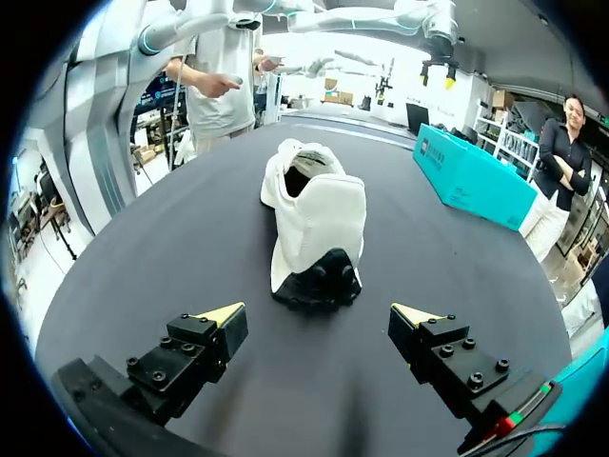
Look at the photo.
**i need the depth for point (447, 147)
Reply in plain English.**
381 millimetres from the camera.

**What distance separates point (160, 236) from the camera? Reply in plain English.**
Approximately 225 millimetres.

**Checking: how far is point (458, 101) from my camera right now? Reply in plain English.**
About 2734 millimetres.

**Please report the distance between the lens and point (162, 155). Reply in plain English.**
Approximately 2510 millimetres.

